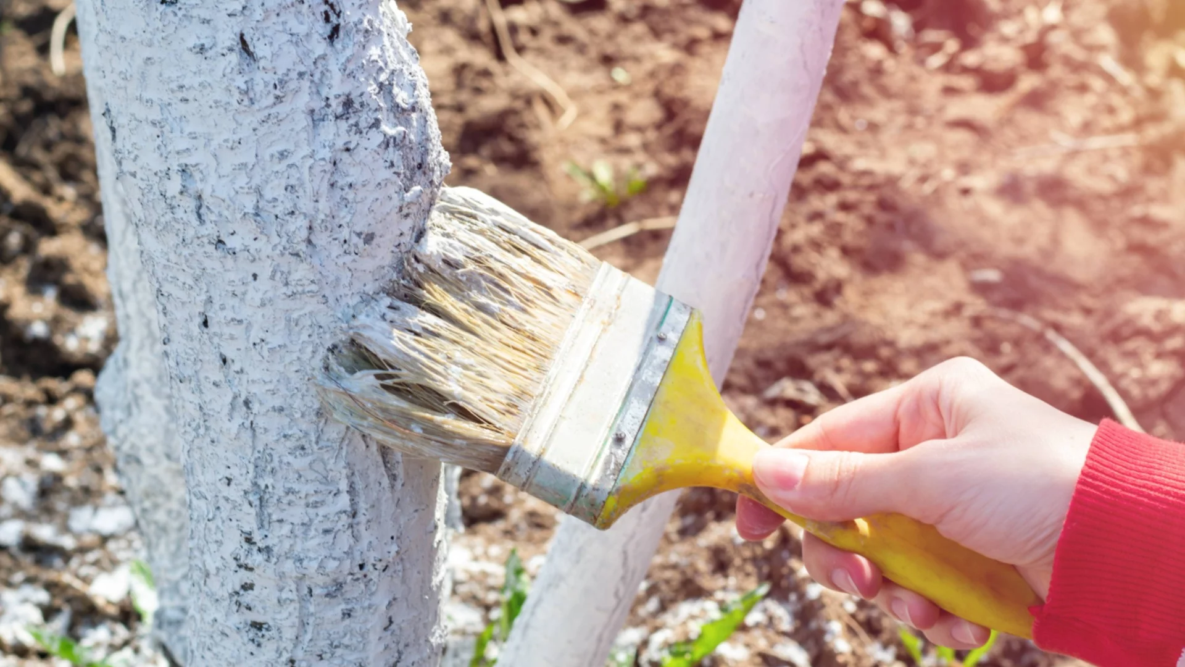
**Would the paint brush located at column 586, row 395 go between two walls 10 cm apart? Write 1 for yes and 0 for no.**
1

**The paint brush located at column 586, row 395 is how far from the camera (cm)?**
45.7

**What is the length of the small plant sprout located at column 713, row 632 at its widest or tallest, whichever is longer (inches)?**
2.4

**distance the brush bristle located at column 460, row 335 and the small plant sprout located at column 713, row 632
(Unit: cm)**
28.0

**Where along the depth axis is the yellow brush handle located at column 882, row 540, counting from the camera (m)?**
0.500

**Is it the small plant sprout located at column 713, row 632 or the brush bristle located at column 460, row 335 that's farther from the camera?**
small plant sprout

